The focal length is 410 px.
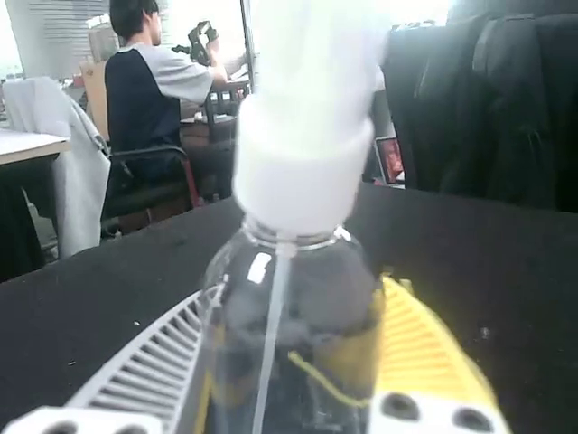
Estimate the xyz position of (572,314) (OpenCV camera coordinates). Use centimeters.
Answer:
(17.2, 6.0, 24.0)

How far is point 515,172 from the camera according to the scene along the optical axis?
510 millimetres

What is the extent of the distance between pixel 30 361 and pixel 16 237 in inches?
43.92

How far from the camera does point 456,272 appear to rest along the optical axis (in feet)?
0.96

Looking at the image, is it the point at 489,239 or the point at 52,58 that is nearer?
the point at 489,239

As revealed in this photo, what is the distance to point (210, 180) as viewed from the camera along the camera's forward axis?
5.131 ft

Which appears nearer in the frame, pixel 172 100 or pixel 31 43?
pixel 172 100

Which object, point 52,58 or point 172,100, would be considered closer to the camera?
point 172,100

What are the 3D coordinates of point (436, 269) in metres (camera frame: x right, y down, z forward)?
(0.114, 0.042, 0.298)

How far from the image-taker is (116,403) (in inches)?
3.12

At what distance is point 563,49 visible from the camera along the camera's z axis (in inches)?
17.28

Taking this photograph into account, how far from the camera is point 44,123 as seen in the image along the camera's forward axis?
1227 millimetres

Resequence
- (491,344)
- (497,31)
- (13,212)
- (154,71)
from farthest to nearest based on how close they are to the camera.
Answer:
(154,71) → (13,212) → (497,31) → (491,344)

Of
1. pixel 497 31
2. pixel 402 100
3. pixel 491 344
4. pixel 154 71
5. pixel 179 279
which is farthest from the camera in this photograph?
pixel 154 71

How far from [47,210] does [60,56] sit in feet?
5.90

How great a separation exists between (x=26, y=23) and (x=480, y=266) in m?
3.02

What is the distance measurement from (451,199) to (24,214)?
1190 millimetres

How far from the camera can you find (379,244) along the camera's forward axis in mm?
340

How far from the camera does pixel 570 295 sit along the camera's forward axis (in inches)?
10.10

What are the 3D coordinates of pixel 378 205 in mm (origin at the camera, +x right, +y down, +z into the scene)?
(102, -6, 419)

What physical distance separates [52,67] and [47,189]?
5.818ft

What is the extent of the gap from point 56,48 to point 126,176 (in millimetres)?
1711

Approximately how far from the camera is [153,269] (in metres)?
0.31
